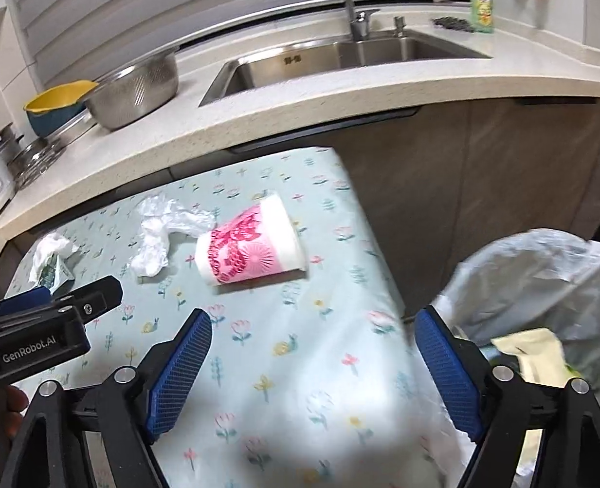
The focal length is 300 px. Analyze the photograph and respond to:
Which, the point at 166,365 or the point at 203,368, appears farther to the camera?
the point at 203,368

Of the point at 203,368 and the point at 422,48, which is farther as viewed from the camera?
the point at 422,48

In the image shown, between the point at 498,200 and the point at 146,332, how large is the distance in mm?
690

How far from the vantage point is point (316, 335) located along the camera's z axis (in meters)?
0.215

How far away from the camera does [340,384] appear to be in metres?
0.185

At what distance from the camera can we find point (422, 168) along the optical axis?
1.610 feet

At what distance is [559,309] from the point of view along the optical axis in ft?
0.759

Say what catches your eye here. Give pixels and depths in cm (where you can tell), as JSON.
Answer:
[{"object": "crumpled clear plastic bag", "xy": [161, 233]}, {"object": "lined trash bin", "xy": [565, 321], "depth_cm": 23.4}]

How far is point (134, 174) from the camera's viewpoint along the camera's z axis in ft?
1.367

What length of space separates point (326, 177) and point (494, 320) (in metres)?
0.263

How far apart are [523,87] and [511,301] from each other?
380 millimetres

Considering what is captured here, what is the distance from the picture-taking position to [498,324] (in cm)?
29.3

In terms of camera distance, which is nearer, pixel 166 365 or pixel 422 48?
pixel 166 365

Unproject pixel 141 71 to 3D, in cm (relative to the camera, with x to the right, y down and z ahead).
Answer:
(-32.3, -34.0, 47.1)

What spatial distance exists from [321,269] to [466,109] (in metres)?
0.384

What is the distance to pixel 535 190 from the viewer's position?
0.555m

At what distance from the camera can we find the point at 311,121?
1.301 feet

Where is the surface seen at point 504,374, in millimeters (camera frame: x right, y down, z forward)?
(58, 39, 66)
